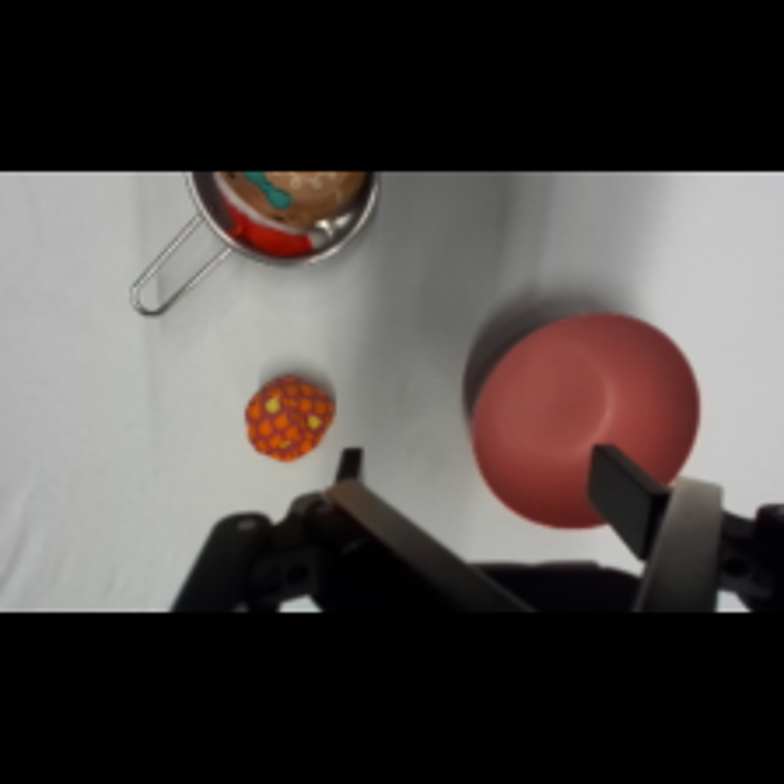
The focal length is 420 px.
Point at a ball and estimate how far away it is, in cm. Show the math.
Pixel: (288, 418)
Edge pixels: (269, 453), (306, 378)
Size in pixels = sqrt((306 - 269)^2 + (453 - 378)^2) = 84 px
Real size ≈ 6.7 cm
Distance = focal length * real size / size in pixels = 420 * 6.7 / 84 = 33.5 cm
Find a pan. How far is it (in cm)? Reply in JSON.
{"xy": [218, 229], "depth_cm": 29.9}
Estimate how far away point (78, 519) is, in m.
0.404
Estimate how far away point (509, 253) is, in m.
0.352
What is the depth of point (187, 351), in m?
0.366
